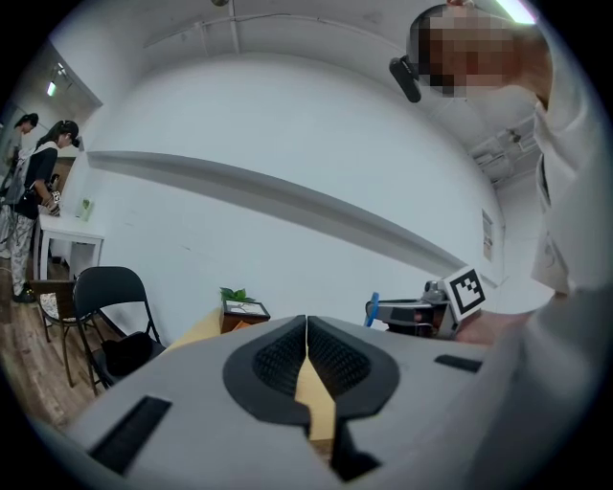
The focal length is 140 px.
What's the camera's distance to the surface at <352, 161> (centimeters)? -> 76.6
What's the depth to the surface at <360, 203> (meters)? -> 0.743
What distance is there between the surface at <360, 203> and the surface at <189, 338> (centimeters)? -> 99.2
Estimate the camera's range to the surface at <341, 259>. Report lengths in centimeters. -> 85.9
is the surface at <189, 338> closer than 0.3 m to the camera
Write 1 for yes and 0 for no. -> 0
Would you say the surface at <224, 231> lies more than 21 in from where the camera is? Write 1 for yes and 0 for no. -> 1
